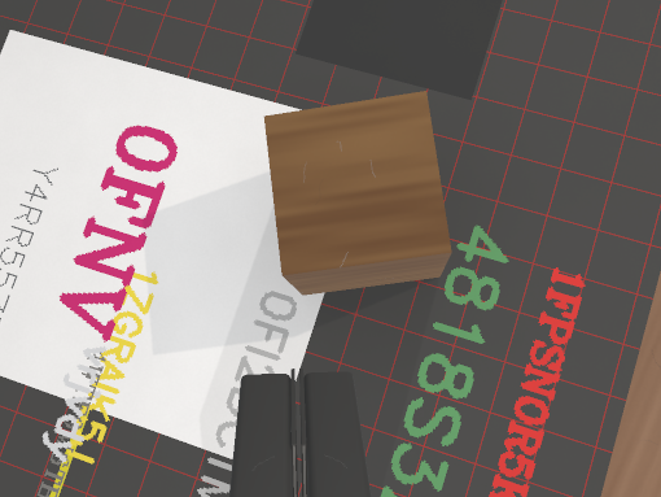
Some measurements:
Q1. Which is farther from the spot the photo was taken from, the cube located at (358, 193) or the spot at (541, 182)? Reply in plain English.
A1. Between the cube located at (358, 193) and the spot at (541, 182), the greater distance from the camera belongs to the spot at (541, 182).

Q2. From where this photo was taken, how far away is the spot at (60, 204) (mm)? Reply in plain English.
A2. The estimated depth of the spot at (60, 204) from the camera is 241 mm.

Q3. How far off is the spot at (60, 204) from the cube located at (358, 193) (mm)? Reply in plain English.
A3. The direct distance between the cube located at (358, 193) and the spot at (60, 204) works out to 115 mm.

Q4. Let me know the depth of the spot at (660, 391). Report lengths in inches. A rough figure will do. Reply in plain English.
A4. The spot at (660, 391) lies at roughly 8 in from the camera.

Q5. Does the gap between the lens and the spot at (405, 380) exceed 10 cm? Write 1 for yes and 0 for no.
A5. 1

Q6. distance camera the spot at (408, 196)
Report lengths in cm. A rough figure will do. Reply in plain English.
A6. Relative to the camera, the spot at (408, 196) sits at a depth of 19 cm.

